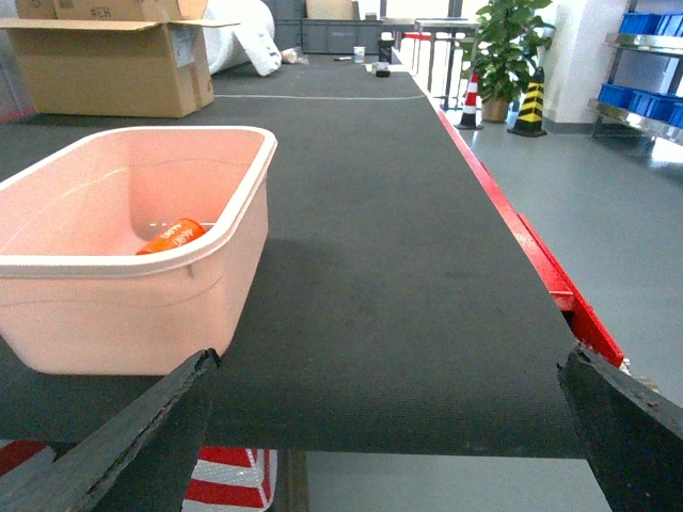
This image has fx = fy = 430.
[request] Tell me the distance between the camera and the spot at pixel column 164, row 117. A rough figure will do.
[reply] 125 cm
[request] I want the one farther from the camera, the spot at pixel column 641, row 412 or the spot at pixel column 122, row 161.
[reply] the spot at pixel column 122, row 161
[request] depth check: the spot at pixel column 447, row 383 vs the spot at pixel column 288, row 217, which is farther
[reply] the spot at pixel column 288, row 217
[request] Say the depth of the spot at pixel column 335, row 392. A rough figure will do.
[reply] 39 cm
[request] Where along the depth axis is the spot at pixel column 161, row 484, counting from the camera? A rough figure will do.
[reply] 8 cm
